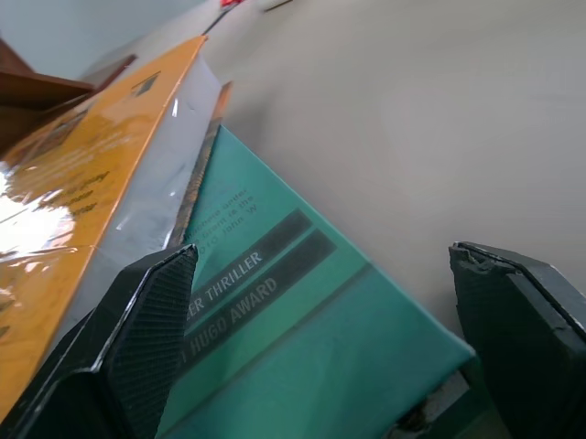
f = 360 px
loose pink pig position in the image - loose pink pig not visible
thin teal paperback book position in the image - <302, 339>
